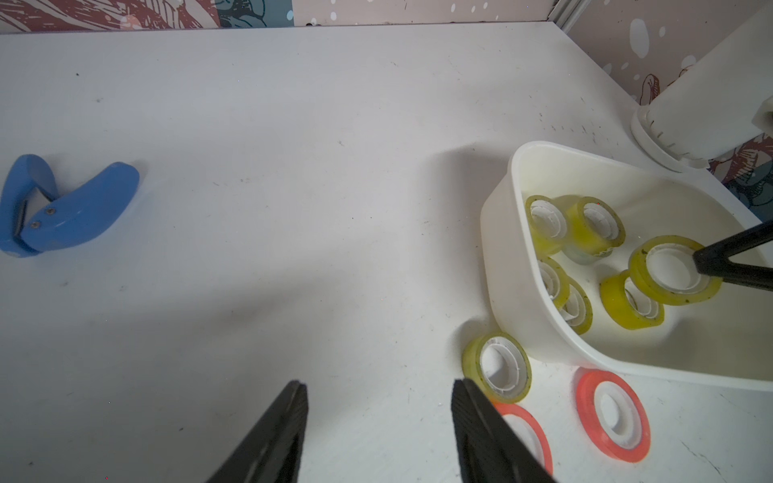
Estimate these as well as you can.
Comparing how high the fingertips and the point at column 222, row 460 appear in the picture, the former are higher.
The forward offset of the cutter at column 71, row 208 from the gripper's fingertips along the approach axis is 8.2 cm.
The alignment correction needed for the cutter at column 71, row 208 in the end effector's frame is 17.6 cm left and 3.2 cm up.
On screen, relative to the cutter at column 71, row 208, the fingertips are lower.
